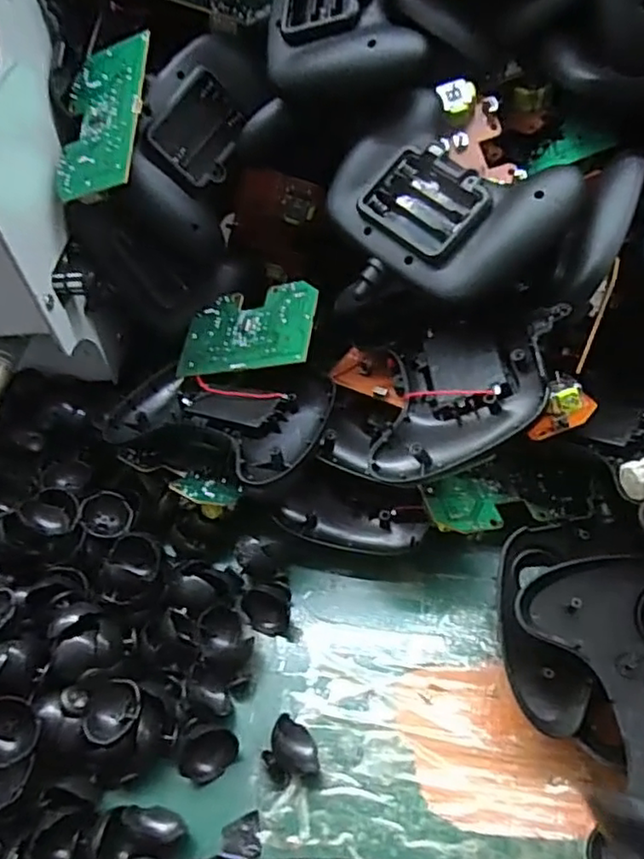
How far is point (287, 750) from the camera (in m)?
0.275
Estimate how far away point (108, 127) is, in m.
0.340
